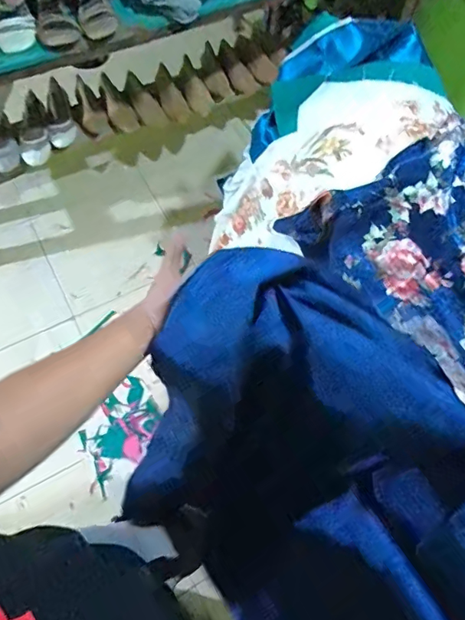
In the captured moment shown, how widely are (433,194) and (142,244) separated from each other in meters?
1.130

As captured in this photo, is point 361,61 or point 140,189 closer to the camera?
point 361,61

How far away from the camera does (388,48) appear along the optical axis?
0.941m

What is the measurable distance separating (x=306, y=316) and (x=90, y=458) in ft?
3.143

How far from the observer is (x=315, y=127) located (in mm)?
903

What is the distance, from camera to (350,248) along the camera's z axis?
2.237 ft

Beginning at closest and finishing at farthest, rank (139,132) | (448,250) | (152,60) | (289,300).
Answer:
(289,300) < (448,250) < (152,60) < (139,132)

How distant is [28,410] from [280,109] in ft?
2.506

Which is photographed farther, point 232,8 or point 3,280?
point 3,280

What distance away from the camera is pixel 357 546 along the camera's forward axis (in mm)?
561

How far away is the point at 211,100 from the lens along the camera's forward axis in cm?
155.9

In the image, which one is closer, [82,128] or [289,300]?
[289,300]

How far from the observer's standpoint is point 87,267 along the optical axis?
1.542m

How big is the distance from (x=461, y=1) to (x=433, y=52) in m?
0.133

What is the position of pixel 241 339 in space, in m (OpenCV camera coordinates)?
(0.010, 0.030, 0.478)

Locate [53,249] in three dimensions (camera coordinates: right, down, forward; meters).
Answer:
(-0.573, -0.194, 1.532)

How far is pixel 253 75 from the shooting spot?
1.621 m

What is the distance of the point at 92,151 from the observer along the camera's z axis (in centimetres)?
162.6

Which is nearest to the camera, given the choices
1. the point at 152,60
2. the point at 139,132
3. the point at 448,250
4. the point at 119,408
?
the point at 448,250

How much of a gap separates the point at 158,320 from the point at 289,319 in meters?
0.138

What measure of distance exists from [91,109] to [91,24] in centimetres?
39.9

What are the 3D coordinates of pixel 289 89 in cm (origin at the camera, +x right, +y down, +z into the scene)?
(11.3, -43.4, 92.4)

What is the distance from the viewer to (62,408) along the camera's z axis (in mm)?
444
